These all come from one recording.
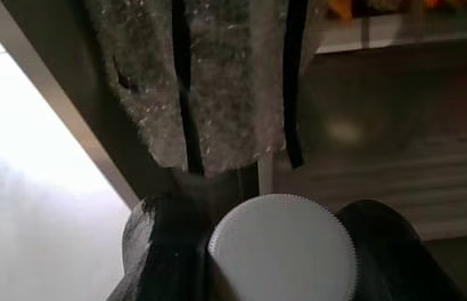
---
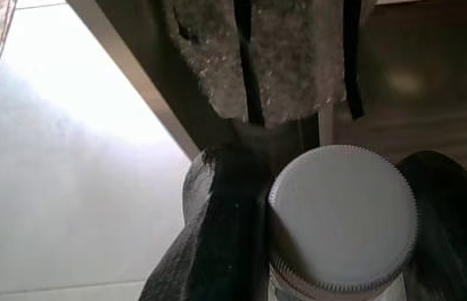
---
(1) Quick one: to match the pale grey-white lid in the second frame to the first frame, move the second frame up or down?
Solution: down
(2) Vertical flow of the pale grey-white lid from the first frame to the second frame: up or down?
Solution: up
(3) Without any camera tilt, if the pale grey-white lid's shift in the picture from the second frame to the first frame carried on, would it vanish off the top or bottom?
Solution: bottom
